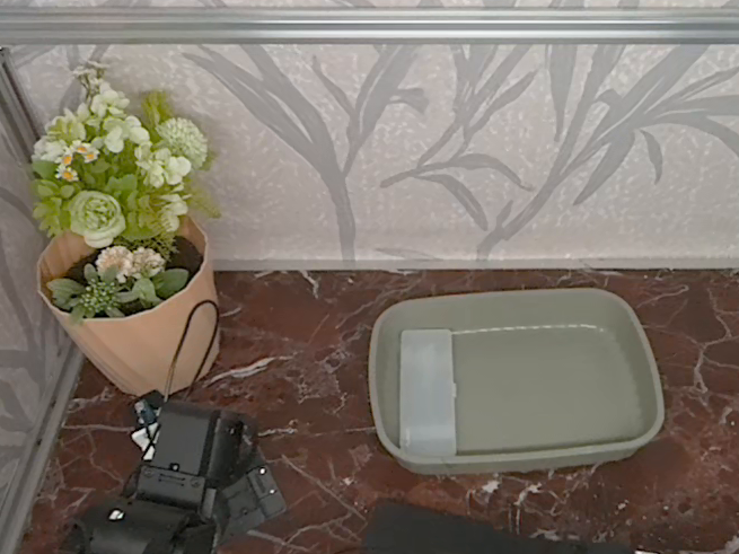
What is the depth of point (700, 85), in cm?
105.8
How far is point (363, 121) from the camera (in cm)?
109.1
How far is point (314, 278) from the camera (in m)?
1.223
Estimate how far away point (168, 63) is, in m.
1.017
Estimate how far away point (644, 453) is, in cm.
101.9
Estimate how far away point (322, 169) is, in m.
1.150
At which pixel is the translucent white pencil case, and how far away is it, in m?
(425, 390), 1.066 m
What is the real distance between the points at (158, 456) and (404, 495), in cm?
42.8
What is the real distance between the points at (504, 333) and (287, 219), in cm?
35.9
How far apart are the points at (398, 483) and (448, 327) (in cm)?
22.9
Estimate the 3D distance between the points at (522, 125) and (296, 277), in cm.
39.9
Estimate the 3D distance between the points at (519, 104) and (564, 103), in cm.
5.9
